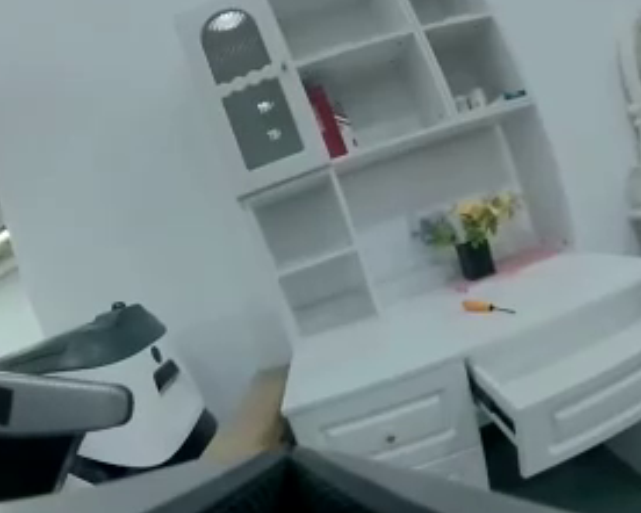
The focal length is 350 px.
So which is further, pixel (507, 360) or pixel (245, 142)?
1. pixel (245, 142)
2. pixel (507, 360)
1.

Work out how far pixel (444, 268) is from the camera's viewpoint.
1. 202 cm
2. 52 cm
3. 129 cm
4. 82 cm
3.

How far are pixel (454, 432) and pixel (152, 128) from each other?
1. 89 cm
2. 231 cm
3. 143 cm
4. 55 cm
3.

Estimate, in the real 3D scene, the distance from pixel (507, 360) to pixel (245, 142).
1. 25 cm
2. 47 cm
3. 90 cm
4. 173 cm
3.

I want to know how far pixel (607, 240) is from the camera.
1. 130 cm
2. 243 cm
1.

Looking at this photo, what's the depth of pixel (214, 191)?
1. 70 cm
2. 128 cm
2.

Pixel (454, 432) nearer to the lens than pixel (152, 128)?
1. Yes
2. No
1.

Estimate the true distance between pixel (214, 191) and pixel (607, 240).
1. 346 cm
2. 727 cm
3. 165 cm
3.

